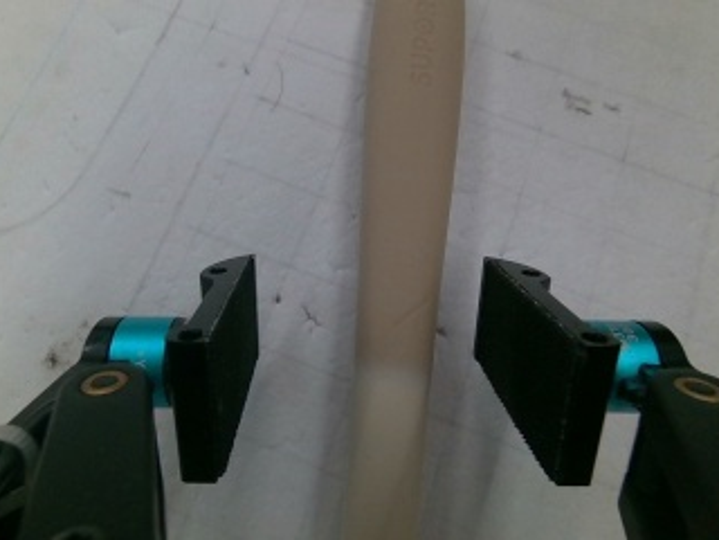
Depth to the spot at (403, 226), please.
approx. 10.5 centimetres
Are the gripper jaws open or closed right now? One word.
Open
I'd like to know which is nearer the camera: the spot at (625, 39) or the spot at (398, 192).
the spot at (398, 192)
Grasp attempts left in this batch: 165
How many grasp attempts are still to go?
165 grasp attempts
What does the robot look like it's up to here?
It seems to be lining up its gripper to grab the item between its jaws.
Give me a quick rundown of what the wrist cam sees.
A long beige object with embossed lettering near the top runs down the middle of the view, between two black gripper jaws with teal fittings. It lies on a whitish surface with faint lines, scuffs and dark specks.
